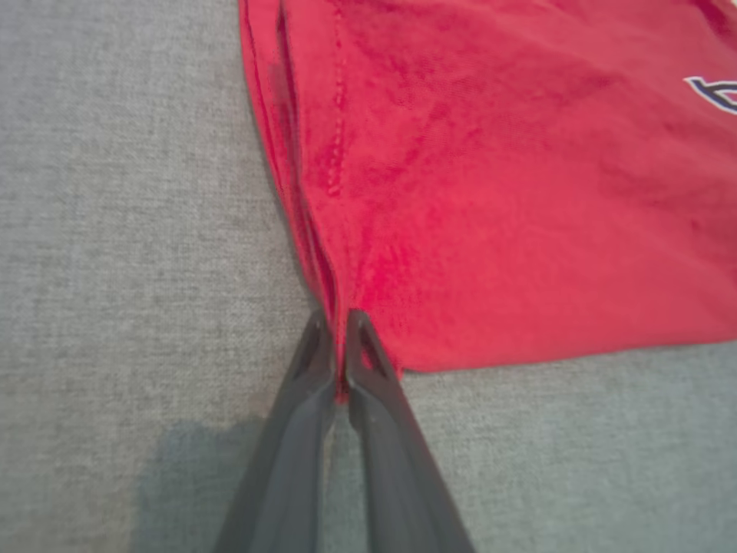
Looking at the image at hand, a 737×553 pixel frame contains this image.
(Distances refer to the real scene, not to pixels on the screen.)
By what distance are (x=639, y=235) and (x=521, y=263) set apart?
5.4 centimetres

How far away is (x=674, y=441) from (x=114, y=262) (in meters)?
0.170

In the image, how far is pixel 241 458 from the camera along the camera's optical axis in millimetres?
82

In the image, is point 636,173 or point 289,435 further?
point 636,173

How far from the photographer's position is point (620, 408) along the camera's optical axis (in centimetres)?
11.8

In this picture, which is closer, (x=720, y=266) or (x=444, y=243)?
(x=444, y=243)

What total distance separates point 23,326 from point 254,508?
0.220ft

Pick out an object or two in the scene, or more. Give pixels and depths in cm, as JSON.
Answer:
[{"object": "garment", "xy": [510, 192], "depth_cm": 12.8}]

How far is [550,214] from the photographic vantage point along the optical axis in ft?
0.425

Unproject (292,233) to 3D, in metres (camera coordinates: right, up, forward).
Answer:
(-0.020, 0.011, 0.100)

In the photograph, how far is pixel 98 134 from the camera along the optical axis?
9.6cm

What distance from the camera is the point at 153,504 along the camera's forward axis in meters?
0.075

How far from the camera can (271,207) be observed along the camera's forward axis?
0.102 meters

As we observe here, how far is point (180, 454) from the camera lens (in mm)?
79

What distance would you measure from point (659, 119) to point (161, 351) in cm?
20.2

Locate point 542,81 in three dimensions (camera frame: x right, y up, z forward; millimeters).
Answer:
(66, 74, 145)

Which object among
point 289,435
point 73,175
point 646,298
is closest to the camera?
point 289,435

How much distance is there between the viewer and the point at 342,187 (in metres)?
0.110
